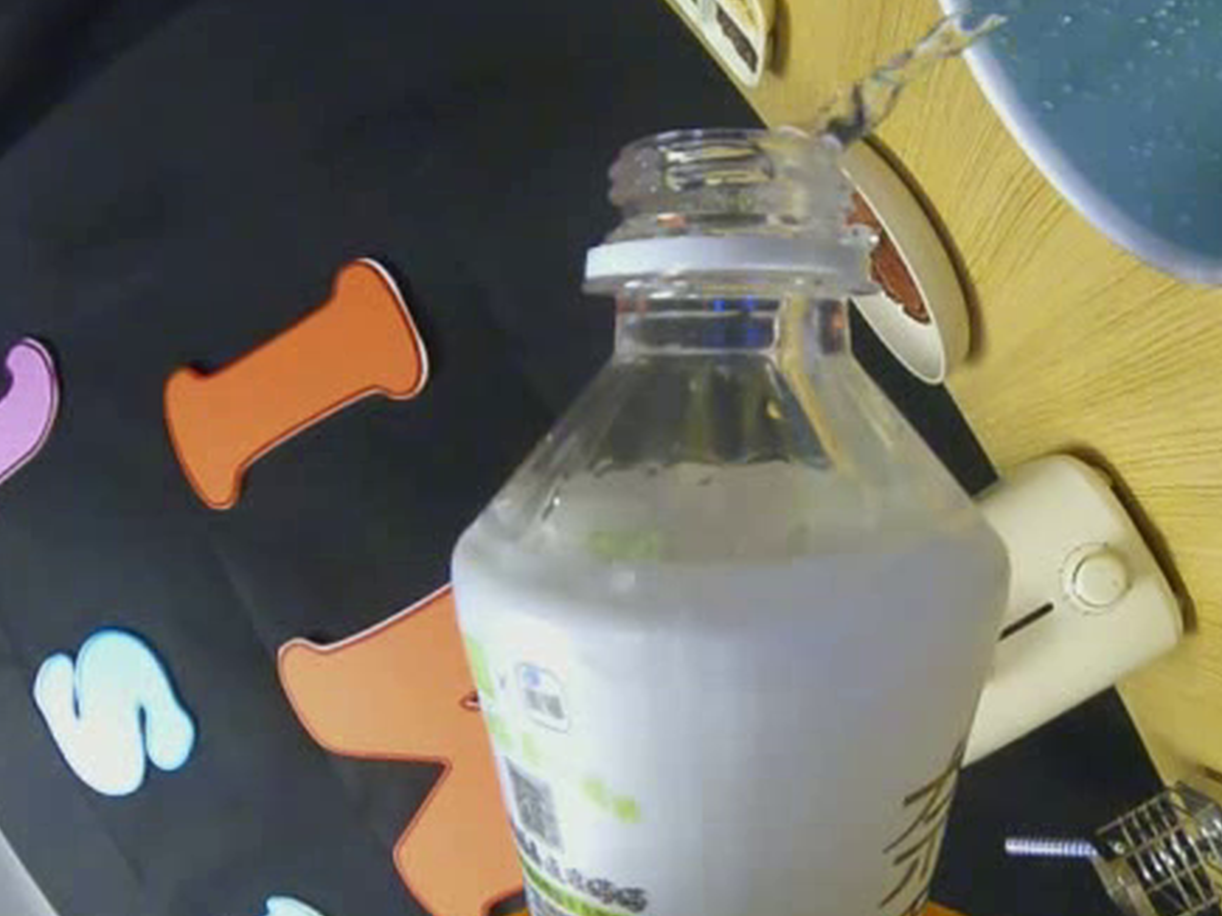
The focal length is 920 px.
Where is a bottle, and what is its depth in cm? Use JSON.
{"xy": [734, 552], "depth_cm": 8.1}
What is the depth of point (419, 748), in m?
0.73
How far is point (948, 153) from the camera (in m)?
0.39
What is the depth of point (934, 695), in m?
0.09
